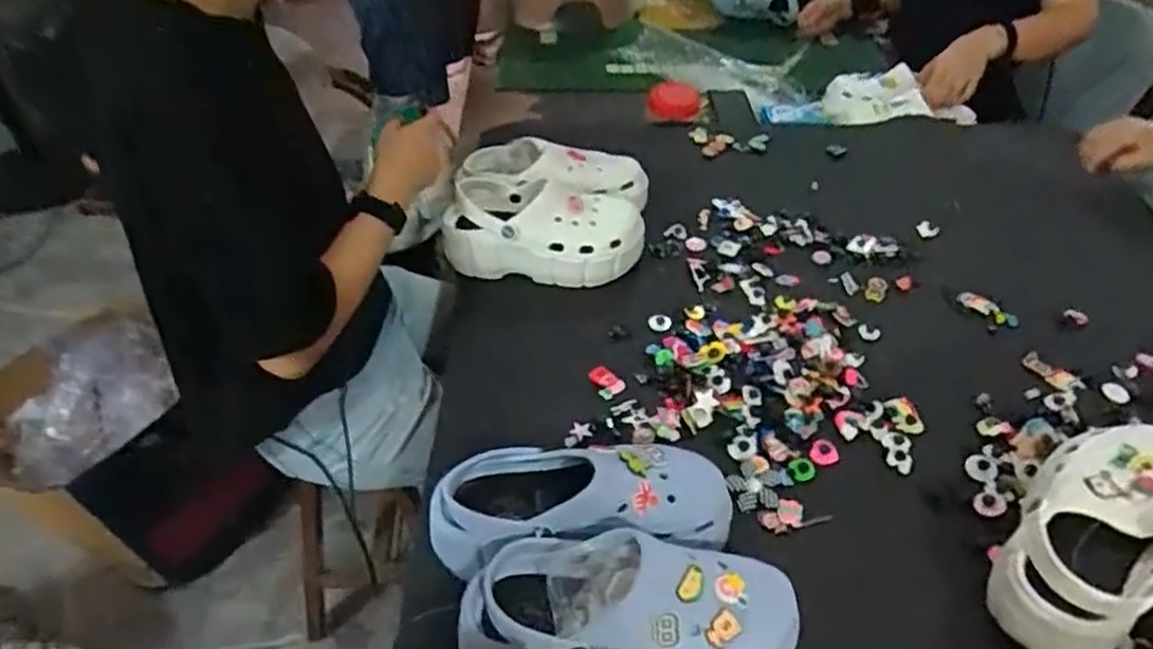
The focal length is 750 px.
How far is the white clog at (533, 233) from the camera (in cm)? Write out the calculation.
Edge pixels: (442, 222), (644, 242)
Real size ≈ 25.8 cm
Size in pixels = √((644 − 442)² + (242 − 222)²) = 203 px
Depth = focal length × real size ÷ size in pixels = 750 × 25.8 ÷ 203 = 95.3 cm
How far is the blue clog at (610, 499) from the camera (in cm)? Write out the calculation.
Edge pixels: (428, 520), (727, 484)
Real size ≈ 25.8 cm
Size in pixels = √((727 − 428)² + (520 − 484)²) = 301 px
Depth = focal length × real size ÷ size in pixels = 750 × 25.8 ÷ 301 = 64.3 cm
